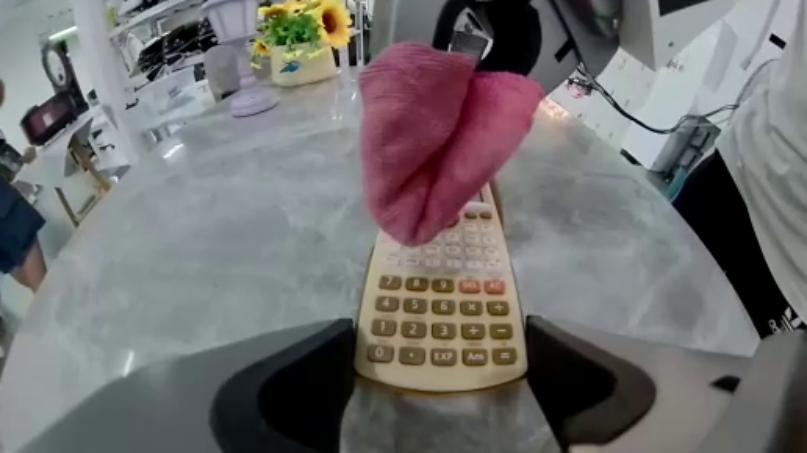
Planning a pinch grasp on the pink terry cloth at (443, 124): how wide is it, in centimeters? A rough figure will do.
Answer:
Approximately 6 cm
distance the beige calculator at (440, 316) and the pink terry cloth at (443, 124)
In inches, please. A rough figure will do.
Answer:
Approximately 3 in
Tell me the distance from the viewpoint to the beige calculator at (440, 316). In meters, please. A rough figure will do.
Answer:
Approximately 0.10 m
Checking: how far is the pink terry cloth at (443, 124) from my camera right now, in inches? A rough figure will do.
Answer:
Approximately 4 in
